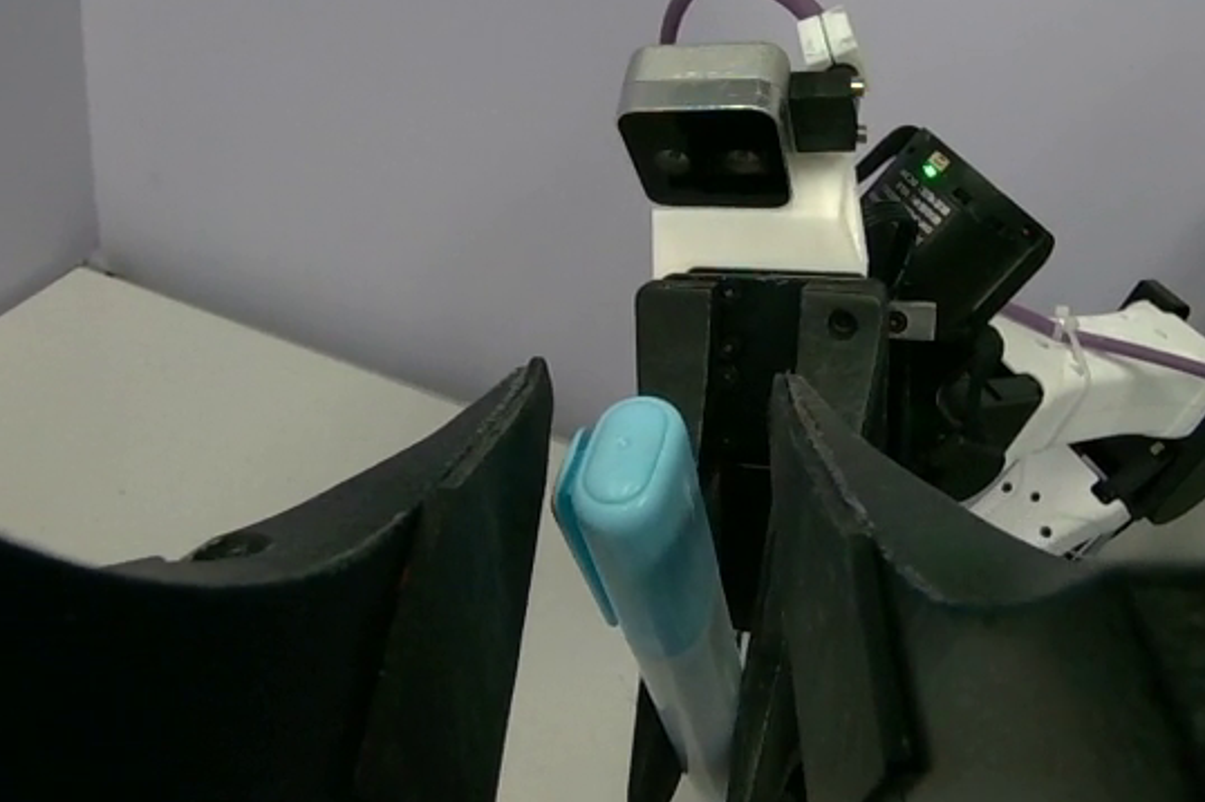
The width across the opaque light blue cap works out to 2.1 centimetres.
